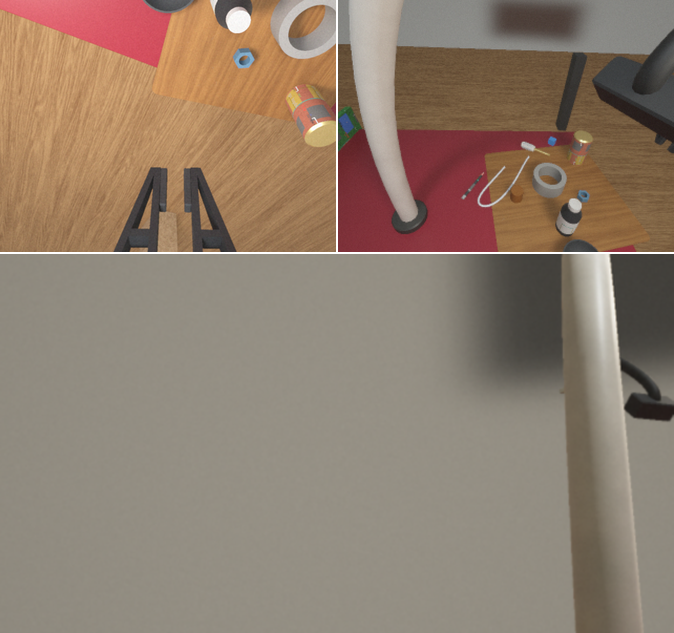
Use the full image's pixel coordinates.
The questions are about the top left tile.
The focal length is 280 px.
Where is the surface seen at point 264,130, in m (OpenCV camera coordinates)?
(0.586, 0.024, 1.715)

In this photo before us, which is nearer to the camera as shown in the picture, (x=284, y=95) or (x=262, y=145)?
(x=284, y=95)

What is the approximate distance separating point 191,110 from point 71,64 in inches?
26.59

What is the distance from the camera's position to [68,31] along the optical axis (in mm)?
499

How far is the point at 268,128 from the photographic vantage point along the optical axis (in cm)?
170.7

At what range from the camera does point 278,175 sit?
6.655 ft

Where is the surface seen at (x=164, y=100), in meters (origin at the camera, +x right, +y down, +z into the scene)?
(-0.021, -0.143, 1.551)

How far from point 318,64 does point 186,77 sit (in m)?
0.256

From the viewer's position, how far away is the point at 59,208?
2.280 meters

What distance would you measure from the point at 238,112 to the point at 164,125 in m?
0.435

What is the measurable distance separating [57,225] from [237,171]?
5.310ft

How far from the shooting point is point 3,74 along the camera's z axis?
143.1 centimetres

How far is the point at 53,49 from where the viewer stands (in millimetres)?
1339

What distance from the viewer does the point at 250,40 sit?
0.514 meters

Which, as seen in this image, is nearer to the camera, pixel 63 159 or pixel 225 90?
pixel 225 90

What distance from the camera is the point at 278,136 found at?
5.762ft
